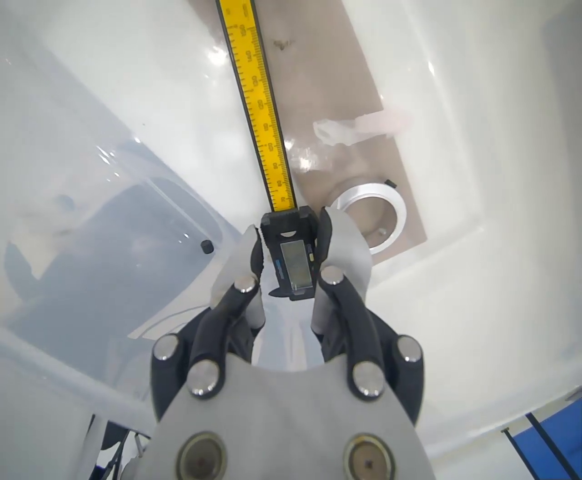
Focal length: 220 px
nearer the camera? the spot at x=517, y=209 or the spot at x=268, y=114
[A] the spot at x=517, y=209 [B] the spot at x=268, y=114
[B]
Taking the spot at x=195, y=322 as the closer one, how much farther is the spot at x=364, y=84?
[A] 52 mm [B] 31 mm
[B]
Which of the two, the spot at x=111, y=348 or the caliper at x=266, y=137, is further from the camera?
[A] the spot at x=111, y=348 [B] the caliper at x=266, y=137
[A]
I want to know how far the spot at x=512, y=328 is from the camera.
[A] 406 mm [B] 65 mm [C] 220 mm [D] 119 mm
[C]
does the camera sit more than 50 mm from the spot at x=474, y=26
[A] No [B] Yes
[B]
Taking depth into account, what's the distance between the caliper at x=266, y=137 and the spot at x=268, y=114?
10 mm
